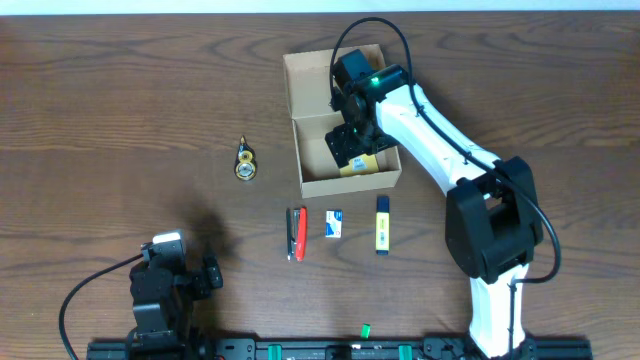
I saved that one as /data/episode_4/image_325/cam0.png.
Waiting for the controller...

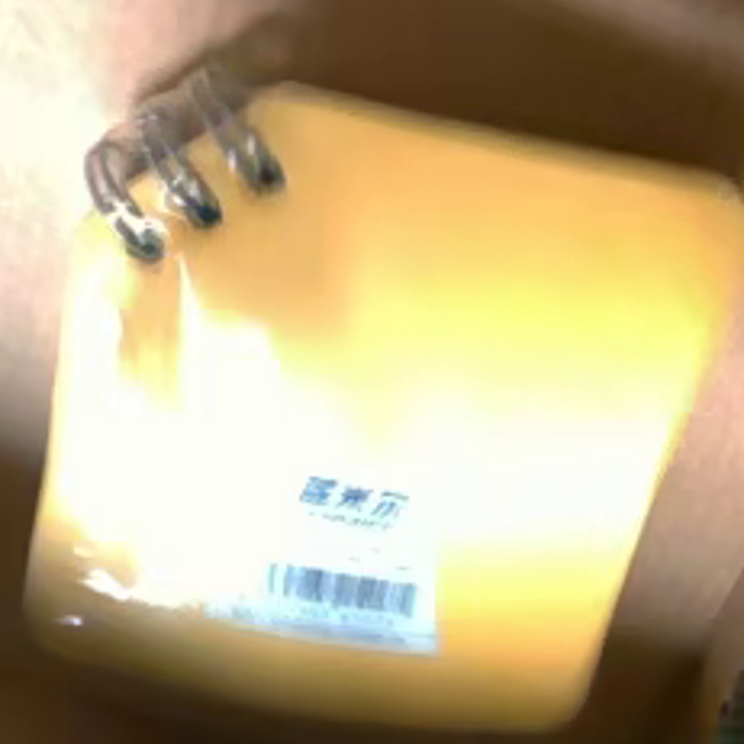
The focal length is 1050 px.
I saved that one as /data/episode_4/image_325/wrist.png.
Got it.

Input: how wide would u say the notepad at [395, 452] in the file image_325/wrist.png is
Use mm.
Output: About 77 mm.
